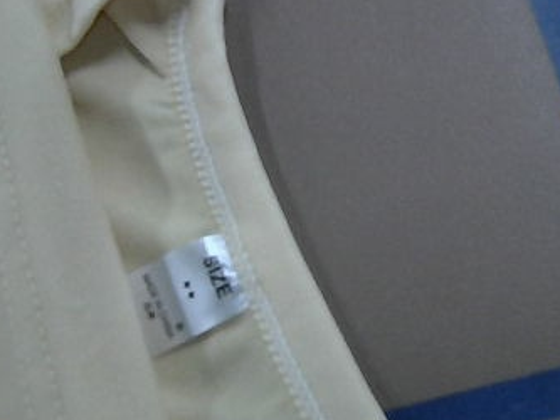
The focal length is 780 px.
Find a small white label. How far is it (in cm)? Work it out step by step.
Pixel: (187, 293)
Endpoints: (140, 313), (234, 272)
Span in pixels = √((234 - 140)² + (313 - 272)²) = 103 px
True span ≈ 2.4 cm
Distance from the camera = focal length × true span / span in pixels = 780 × 2.4 / 103 = 18.2 cm
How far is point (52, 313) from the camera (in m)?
0.180
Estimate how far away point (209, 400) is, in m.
0.176
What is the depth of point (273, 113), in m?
0.195
